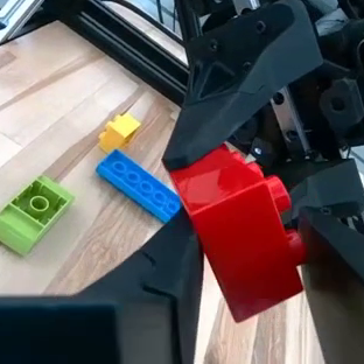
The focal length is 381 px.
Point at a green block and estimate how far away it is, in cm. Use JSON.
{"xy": [30, 215], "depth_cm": 27.8}
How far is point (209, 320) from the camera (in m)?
0.327
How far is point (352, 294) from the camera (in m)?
0.069
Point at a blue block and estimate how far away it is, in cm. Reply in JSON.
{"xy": [139, 187], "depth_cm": 36.2}
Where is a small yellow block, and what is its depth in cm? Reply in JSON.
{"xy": [121, 128], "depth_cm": 37.1}
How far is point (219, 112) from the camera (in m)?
0.130
